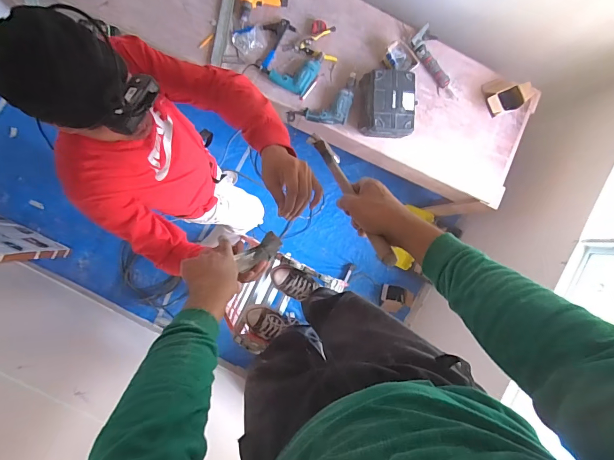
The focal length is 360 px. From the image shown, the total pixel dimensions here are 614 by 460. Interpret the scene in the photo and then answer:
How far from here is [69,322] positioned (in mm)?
1780

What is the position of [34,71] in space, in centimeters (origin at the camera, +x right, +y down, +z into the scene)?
(-39.6, -23.0, 52.5)

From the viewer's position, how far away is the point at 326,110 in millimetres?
1513

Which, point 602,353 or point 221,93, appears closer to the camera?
point 602,353

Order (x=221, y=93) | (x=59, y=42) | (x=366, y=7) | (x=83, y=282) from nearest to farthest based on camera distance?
(x=59, y=42) → (x=221, y=93) → (x=366, y=7) → (x=83, y=282)

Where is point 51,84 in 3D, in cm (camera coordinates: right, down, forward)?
(-37.4, -21.4, 53.0)

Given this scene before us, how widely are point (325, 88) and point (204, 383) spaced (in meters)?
1.41

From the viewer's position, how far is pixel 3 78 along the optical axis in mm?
525

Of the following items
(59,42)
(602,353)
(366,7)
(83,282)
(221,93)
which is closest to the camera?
(602,353)

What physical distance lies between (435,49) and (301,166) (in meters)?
1.38

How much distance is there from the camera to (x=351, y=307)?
2.601ft

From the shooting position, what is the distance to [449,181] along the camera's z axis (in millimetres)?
1712

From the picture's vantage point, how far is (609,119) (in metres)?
1.59

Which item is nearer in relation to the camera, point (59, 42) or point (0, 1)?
point (59, 42)

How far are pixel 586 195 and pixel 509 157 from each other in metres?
0.37

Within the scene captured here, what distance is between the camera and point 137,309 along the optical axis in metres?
2.04

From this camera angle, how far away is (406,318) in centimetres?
210.9

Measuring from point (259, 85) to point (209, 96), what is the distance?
817 millimetres

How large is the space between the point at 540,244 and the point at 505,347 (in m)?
1.36

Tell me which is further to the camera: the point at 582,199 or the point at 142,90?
the point at 582,199

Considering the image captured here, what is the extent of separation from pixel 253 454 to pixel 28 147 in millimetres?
2095

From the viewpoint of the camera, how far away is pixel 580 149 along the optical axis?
5.528 feet

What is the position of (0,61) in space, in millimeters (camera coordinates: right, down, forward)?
(-441, -242, 520)
